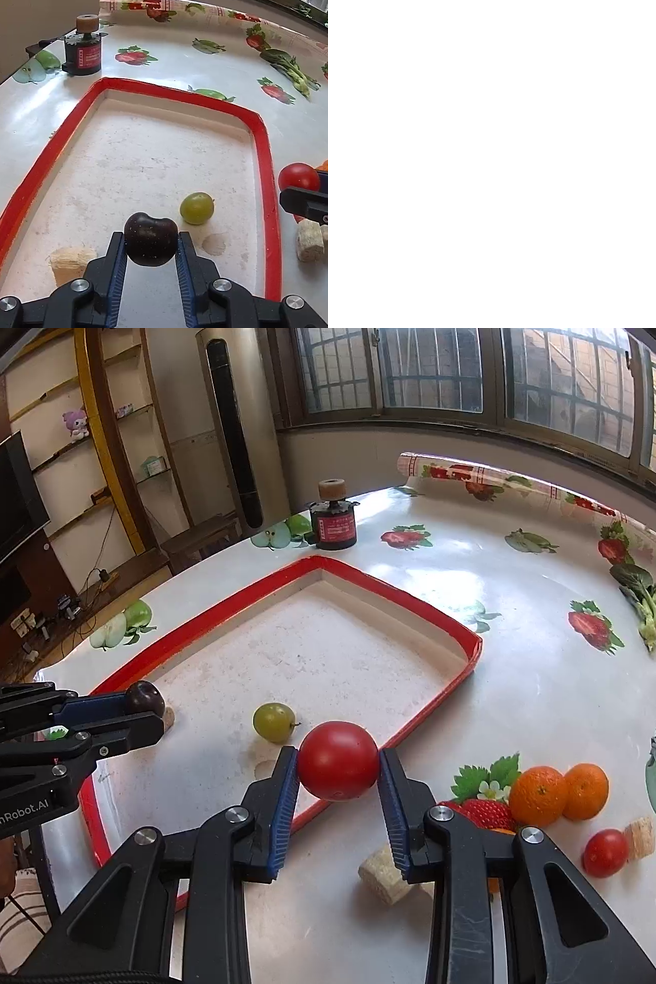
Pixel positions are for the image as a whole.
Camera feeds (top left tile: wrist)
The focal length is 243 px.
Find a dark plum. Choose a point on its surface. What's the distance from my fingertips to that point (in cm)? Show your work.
Where the fingertips would meet: pixel (149, 239), depth ≈ 13.1 cm
Dark plum: pixel (150, 239), depth ≈ 11.1 cm
Forward = object depth − fingertip depth = 11.1 − 13.1 = -2.0 cm
Right of the fingertips ≈ 0.1 cm
Down from the fingertips ≈ -0.5 cm
Total distance = √(forward² + right² + down²) = √((-2.0)² + 0.1² + (-0.5)²) = 2.1 cm
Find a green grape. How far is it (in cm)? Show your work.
Pixel: (196, 208)
Edges: (179, 208), (214, 208)
Size in the image = 214 − 179 = 35 px
True size ≈ 2.9 cm
Distance from the camera = focal length × true size / size in the image = 243 × 2.9 / 35 = 20.1 cm
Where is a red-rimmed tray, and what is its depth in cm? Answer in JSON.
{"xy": [264, 155], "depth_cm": 23.5}
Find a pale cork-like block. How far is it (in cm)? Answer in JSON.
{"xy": [72, 259], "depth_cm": 13.9}
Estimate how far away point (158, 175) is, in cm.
22.8
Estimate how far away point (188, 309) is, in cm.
7.5
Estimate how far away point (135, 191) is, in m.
0.214
